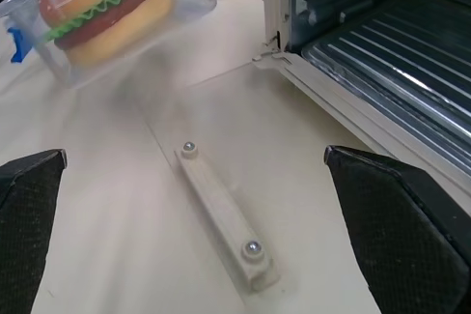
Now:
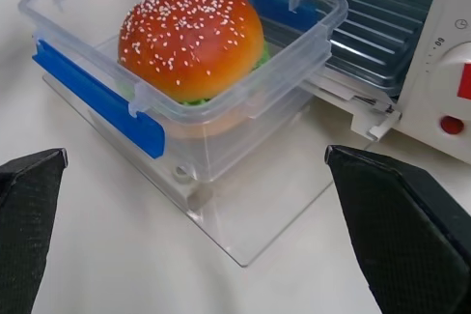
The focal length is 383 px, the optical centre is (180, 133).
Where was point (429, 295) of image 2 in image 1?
on the gripper
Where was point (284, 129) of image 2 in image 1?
hidden
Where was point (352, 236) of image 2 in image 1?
on the gripper
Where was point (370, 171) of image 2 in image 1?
on the gripper
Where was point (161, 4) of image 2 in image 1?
moved
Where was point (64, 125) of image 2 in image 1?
[151, 159]
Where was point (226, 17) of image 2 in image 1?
moved
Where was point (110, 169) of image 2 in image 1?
[184, 220]
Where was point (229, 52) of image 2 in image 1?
moved
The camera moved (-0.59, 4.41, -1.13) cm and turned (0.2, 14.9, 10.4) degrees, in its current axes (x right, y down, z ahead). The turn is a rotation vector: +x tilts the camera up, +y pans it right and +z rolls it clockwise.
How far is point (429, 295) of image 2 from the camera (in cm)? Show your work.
Same point in image 1: it moves with the camera, so can't triangulate
Depth by eye: about 6.3 cm
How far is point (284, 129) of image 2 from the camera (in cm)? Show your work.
Same point in image 1: hidden, so can't triangulate
Depth by eye: about 28.6 cm
